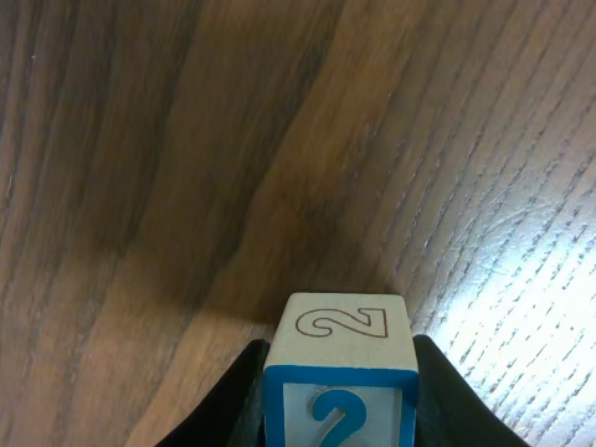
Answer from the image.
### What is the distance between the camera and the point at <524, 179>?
roughly 8.9 cm

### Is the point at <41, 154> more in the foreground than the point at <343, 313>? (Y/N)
N

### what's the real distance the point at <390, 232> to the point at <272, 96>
roughly 4.3 cm

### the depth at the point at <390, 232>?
roughly 9.9 cm

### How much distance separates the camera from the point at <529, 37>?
roughly 8.1 cm

